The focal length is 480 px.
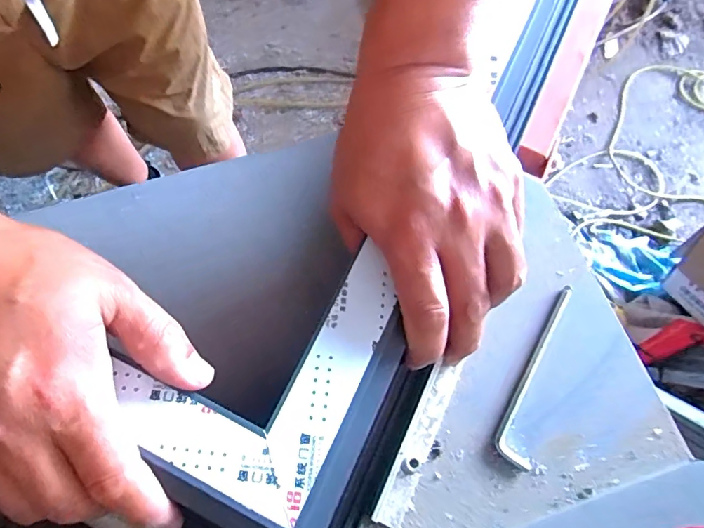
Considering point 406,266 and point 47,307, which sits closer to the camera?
point 47,307

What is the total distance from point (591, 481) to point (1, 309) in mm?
343

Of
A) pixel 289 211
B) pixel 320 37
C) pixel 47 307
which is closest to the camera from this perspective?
pixel 47 307

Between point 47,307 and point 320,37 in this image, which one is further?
point 320,37

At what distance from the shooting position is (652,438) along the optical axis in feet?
1.061

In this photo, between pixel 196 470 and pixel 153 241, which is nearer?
pixel 196 470

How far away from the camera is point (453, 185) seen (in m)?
0.253

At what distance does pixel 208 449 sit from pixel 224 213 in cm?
16.6

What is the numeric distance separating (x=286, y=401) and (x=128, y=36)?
46.6cm

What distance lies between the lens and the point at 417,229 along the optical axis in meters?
0.249

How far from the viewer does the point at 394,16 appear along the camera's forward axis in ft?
0.832

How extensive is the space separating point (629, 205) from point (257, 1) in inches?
47.84

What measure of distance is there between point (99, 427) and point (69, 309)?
5.4 centimetres

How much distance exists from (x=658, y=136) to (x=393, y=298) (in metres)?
1.436

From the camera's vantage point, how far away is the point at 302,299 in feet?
1.046

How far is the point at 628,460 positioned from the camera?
1.049 feet

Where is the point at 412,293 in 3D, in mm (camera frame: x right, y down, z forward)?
(31, 15, 255)

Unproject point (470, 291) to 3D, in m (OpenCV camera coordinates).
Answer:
(0.064, 0.015, 0.265)

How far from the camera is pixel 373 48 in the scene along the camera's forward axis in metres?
0.262

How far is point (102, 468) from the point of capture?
0.661 ft

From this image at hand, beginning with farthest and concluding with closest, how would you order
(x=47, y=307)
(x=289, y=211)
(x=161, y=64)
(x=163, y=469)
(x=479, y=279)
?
1. (x=161, y=64)
2. (x=289, y=211)
3. (x=479, y=279)
4. (x=163, y=469)
5. (x=47, y=307)

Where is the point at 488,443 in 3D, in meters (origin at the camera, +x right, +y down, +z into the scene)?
(0.086, 0.114, 0.311)

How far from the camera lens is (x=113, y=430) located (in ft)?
0.684
